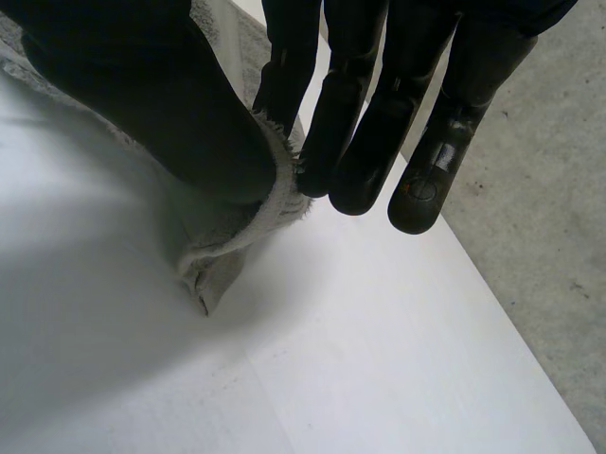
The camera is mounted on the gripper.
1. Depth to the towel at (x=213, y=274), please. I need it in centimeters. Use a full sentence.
The distance from the camera to the towel at (x=213, y=274) is 18.1 centimeters.
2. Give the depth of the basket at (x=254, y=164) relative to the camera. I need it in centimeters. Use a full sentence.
I can't find the basket in this picture.
